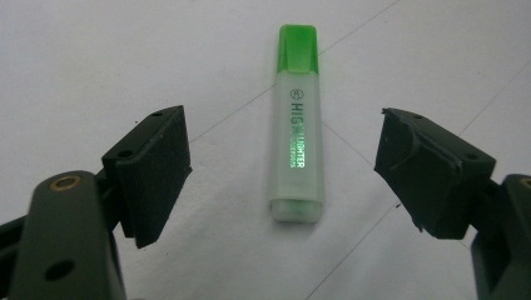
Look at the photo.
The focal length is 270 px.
The green-capped highlighter has a width of 0.9 in.
From the camera's viewpoint, the farther of the green cap and the green-capped highlighter is the green cap.
